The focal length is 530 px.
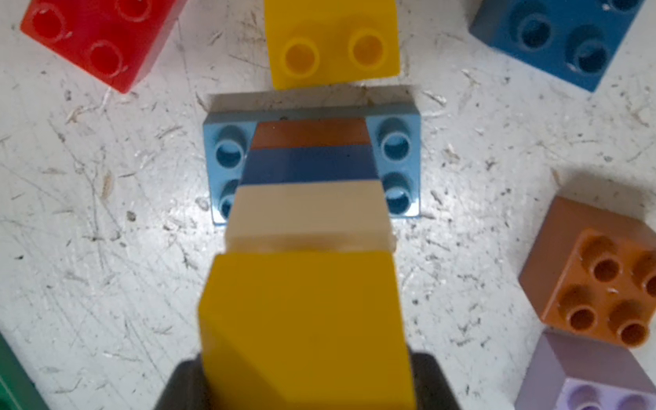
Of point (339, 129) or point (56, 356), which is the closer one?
point (339, 129)

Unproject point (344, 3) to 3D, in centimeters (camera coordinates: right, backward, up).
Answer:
(0.4, -12.2, 4.6)

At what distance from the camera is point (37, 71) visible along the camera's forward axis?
152 mm

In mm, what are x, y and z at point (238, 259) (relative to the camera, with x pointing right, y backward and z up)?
(-15, -91, -8)

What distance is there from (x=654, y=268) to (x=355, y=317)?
122mm

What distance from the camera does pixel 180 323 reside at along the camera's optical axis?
191 millimetres

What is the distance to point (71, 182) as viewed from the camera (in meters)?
0.167

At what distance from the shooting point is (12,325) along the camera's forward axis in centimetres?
18.8

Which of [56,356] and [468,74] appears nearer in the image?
[468,74]

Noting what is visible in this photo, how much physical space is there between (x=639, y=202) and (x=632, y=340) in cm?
4.0

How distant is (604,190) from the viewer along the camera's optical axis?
179 millimetres

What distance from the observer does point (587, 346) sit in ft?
0.643

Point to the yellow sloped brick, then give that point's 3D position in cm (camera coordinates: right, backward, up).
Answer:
[307,343], at (-0.3, -7.9, -1.7)

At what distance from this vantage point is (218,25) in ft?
0.491

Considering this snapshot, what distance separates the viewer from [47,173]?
0.544 ft

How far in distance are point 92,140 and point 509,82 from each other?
13.1 centimetres

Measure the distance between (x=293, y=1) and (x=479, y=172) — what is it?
0.084 meters

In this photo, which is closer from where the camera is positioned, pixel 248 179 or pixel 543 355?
pixel 248 179
